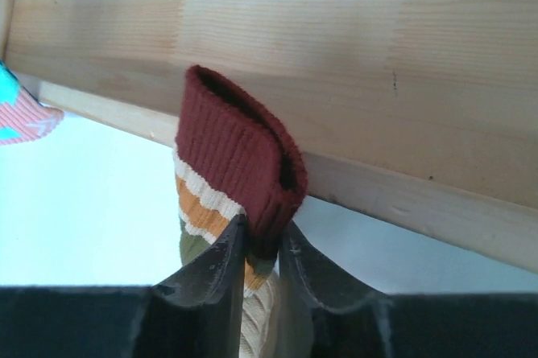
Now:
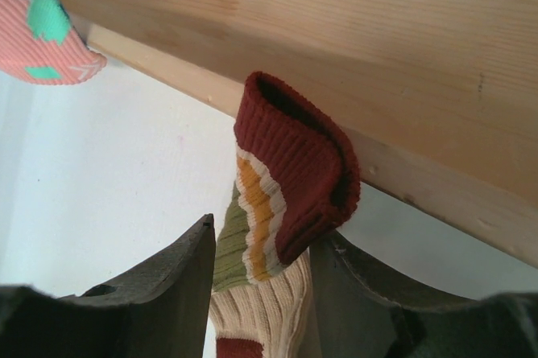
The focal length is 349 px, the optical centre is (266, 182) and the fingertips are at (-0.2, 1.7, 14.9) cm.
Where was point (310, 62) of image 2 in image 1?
[247, 85]
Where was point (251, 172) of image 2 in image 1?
[187, 195]
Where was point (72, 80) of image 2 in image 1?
[32, 136]
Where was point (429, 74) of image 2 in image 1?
[350, 80]
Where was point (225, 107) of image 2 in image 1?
[165, 140]
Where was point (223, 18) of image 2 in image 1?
[165, 57]
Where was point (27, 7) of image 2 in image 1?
out of view
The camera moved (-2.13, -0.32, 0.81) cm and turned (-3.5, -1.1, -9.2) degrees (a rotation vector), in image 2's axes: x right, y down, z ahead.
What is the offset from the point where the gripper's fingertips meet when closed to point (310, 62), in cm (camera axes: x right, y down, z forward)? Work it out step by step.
Same point in image 1: (247, 85)
Lens distortion: small
Corrected for the turn = (247, 85) rotated by (3.5, 1.1, 9.2) degrees = (271, 60)
Parallax in x = 271 - 310 = -39 px
Pixels from centre = 271 - 266 = 5 px
Depth = (focal length · move right - pixels from centre · move ahead) / parallax = (349 · (-2.13) - 5 · 0.81) / (-39) = (-743.37 - 4.05) / (-39) = -747.42 / (-39) = 19.2 cm
Right of the camera = (x - centre x) · depth / focal length = (310 - 266) · 19.2 / 349 = 2.4 cm
Down from the camera = (y - centre y) · depth / focal length = (62 - 182) · 19.2 / 349 = -6.6 cm
From the fingertips = (right, down, depth) - fingertips = (2.4, -6.6, 19.2) - (-0.2, 1.7, 14.9) = (2.6, -8.3, 4.3) cm
Between the fingers? no
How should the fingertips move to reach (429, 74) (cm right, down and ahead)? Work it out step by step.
Same point in image 1: (350, 80)
Lens distortion: small
Corrected for the turn = (350, 80) rotated by (3.5, 1.1, 9.2) degrees = (376, 72)
Parallax in x = 376 - 429 = -53 px
Pixels from centre = 376 - 266 = 110 px
Depth = (focal length · move right - pixels from centre · move ahead) / parallax = (349 · (-2.13) - 110 · 0.81) / (-53) = (-743.37 - 89.1) / (-53) = -832.47 / (-53) = 15.7 cm
Right of the camera = (x - centre x) · depth / focal length = (429 - 266) · 15.7 / 349 = 7.3 cm
Down from the camera = (y - centre y) · depth / focal length = (74 - 182) · 15.7 / 349 = -4.9 cm
From the fingertips = (right, down, depth) - fingertips = (7.3, -4.9, 15.7) - (-0.2, 1.7, 14.9) = (7.5, -6.6, 0.8) cm
Between the fingers? no
